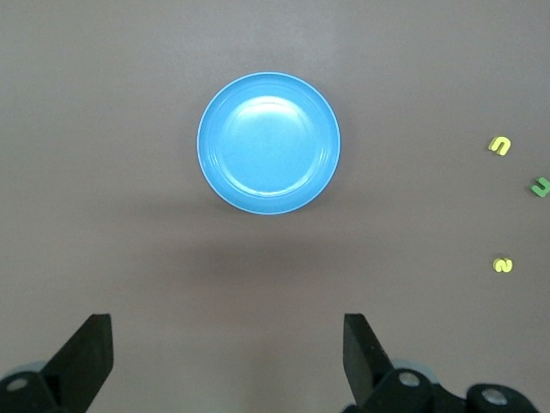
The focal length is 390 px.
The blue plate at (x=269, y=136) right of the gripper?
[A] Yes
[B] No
A
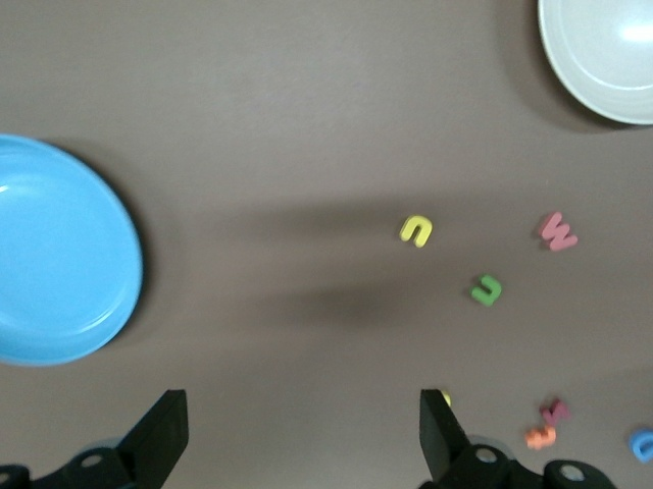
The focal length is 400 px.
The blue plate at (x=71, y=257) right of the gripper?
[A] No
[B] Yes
A
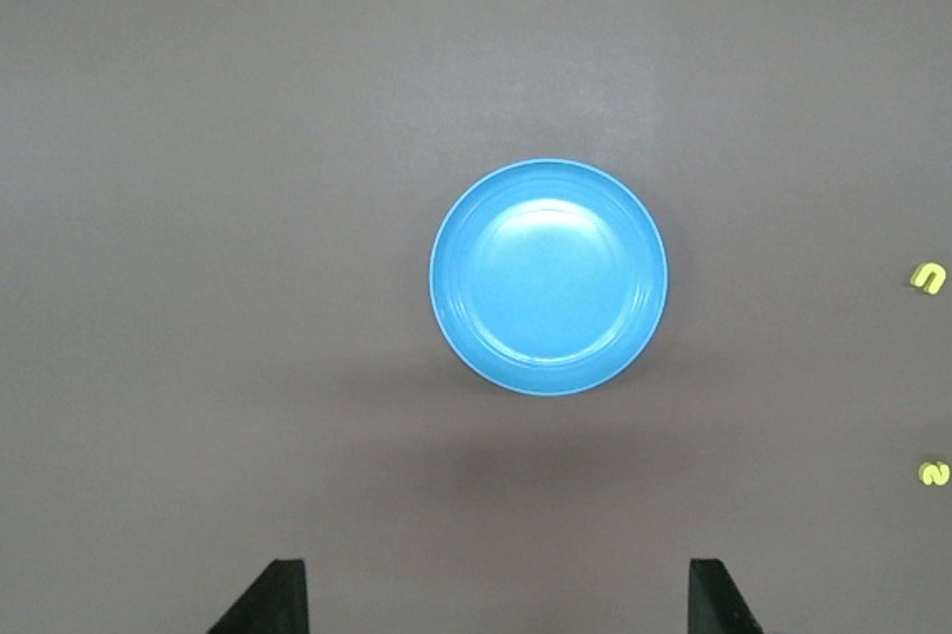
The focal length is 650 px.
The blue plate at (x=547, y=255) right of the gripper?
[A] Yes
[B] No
A
